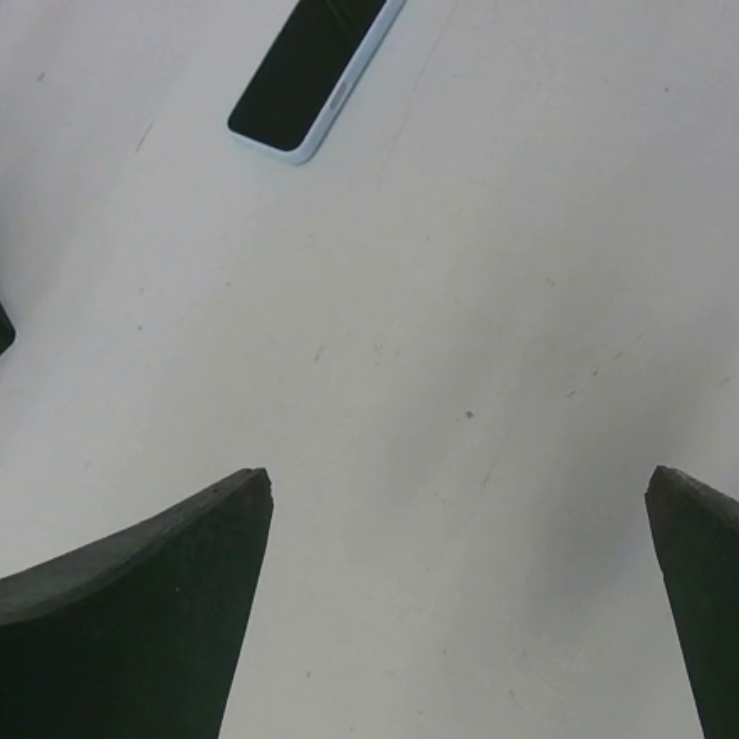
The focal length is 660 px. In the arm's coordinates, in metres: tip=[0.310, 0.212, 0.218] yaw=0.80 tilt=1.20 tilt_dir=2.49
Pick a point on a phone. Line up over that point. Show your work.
Phone: at (314, 62)
Spot straight below the gripper: (578, 550)
Gap right in the picture ≈ -0.153 m
Gap up in the picture ≈ 0.321 m
Picture right, in the arm's axes = (cos(yaw), sin(yaw)) = (cos(0.80), sin(0.80)) = (0.697, 0.717)
Picture up, in the arm's axes = (-sin(yaw), cos(yaw)) = (-0.717, 0.697)
Move = gap right × picture right + gap up × picture up = -0.153 × (0.697, 0.717) + 0.321 × (-0.717, 0.697) = (-0.337, 0.114) m
Goal = tip + move = (0.310, 0.212) + (-0.337, 0.114) = (-0.027, 0.326) m
Distance to move = √((-0.337)² + 0.114²) = 0.356 m
Lined up to begin with (within 0.02 m)? 0.356 ≥ 0.02, so no
